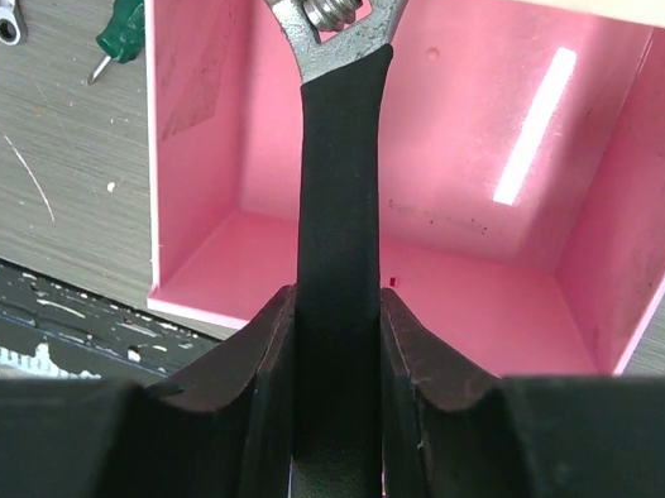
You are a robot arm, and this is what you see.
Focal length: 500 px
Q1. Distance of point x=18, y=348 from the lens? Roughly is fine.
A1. 21 inches

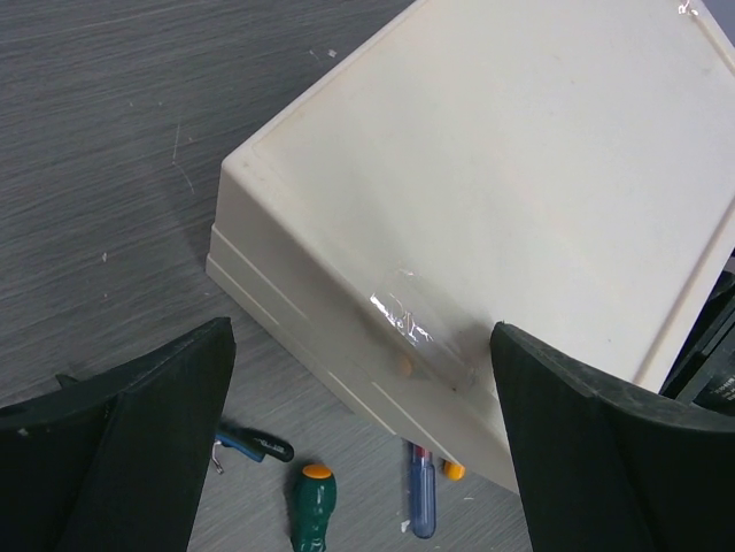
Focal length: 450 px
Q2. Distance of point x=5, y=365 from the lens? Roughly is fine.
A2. 12 inches

